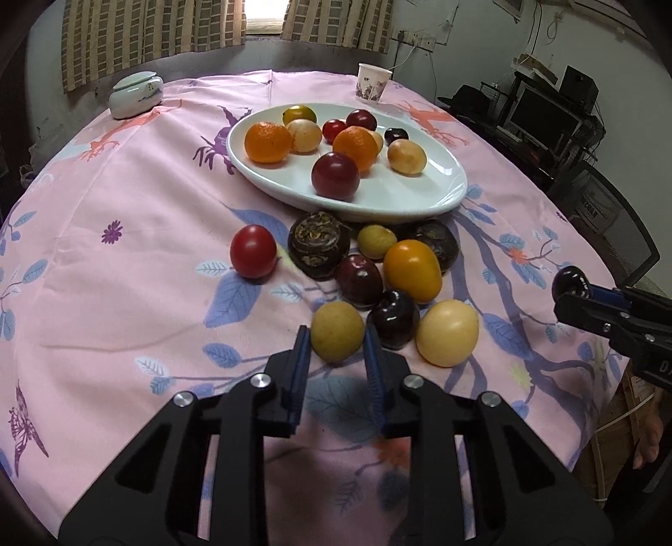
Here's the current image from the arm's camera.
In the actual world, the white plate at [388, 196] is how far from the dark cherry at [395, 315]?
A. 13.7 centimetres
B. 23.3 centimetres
A
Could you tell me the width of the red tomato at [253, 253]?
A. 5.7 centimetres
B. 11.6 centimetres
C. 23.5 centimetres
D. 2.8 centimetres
D
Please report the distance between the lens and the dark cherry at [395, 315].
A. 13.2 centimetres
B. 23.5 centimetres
A
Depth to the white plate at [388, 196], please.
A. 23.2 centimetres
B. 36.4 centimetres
A
